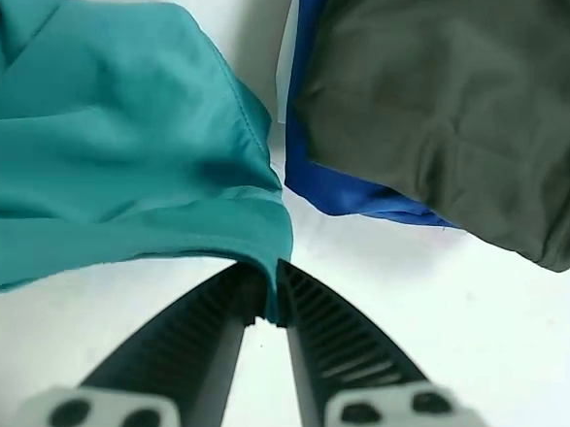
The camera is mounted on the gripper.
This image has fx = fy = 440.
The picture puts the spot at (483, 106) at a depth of 19.7 centimetres.
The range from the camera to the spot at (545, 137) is 20.8 centimetres.
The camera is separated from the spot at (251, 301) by 12.6 centimetres.
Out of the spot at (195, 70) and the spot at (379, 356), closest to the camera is the spot at (379, 356).
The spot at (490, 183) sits 20.1 centimetres from the camera.
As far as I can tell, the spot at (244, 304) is 12.1 centimetres from the camera.
